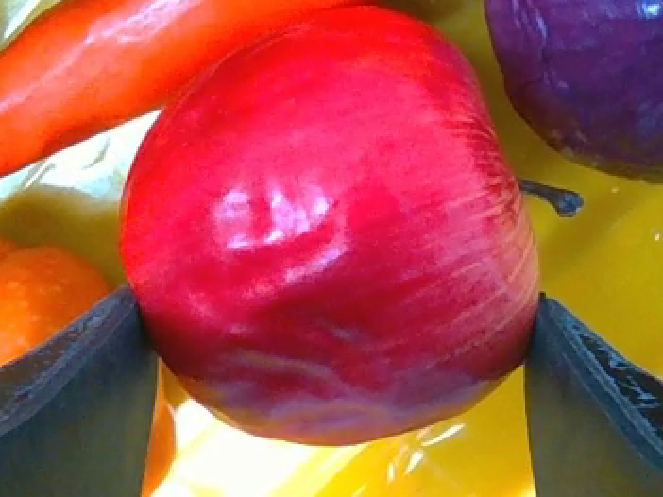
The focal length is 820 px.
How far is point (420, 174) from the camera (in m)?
0.116
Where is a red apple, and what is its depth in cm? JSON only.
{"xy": [327, 239], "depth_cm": 11.2}
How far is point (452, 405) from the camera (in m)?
0.128
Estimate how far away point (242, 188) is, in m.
0.115
